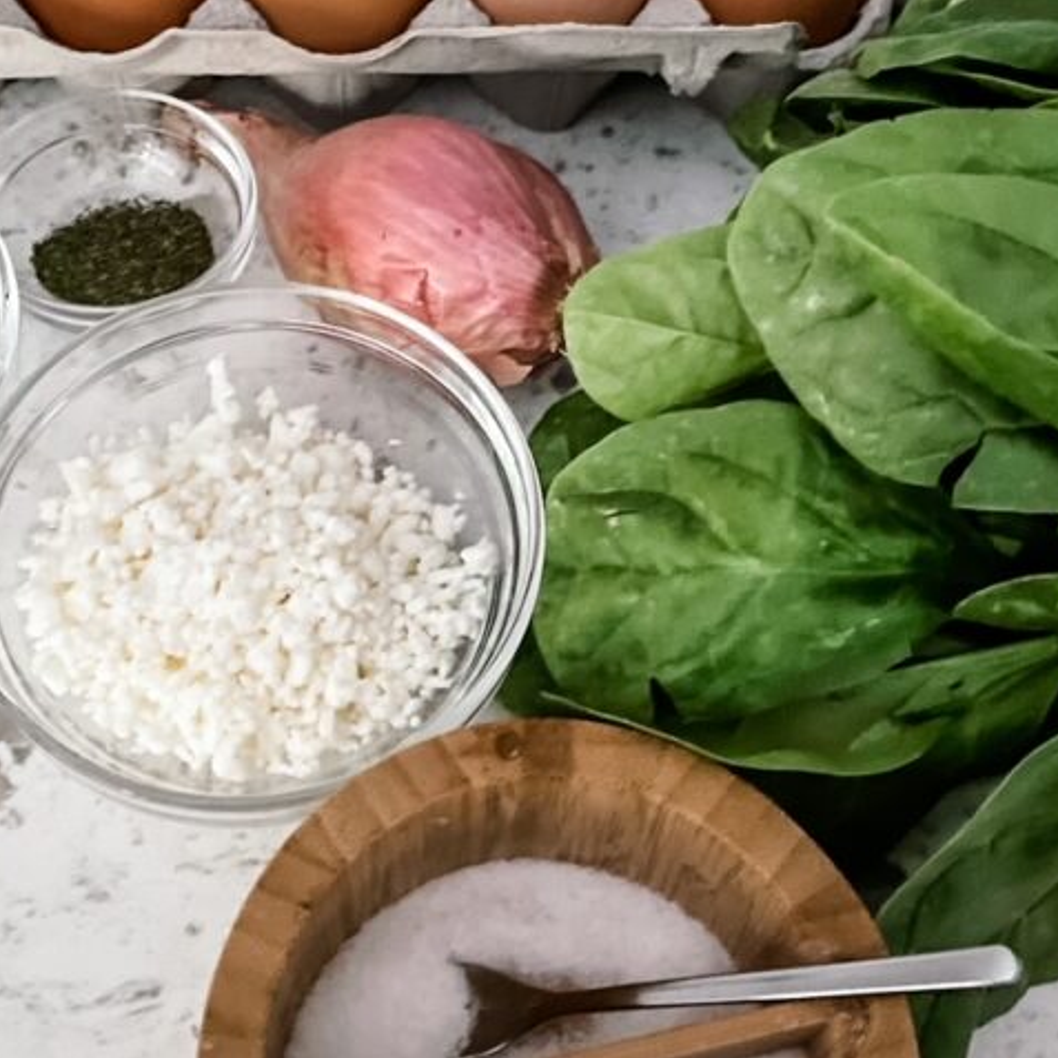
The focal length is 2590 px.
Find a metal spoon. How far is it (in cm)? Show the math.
Position in the image: (728, 988)
Endpoints: (469, 1012), (1019, 961)
Apparent size = √((1019 − 469)² + (1012 − 961)²) = 552 px
True size ≈ 8.5 cm
Distance from the camera = focal length × true size ÷ apparent size = 2590 × 8.5 ÷ 552 = 39.9 cm
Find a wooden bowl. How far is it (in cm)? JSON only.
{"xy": [682, 863], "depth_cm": 41.5}
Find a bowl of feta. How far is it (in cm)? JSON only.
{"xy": [249, 548], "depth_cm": 46.5}
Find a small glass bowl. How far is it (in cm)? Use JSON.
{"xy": [171, 389], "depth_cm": 51.3}
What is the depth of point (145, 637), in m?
0.46
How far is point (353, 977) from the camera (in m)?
0.42
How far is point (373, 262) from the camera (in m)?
0.51
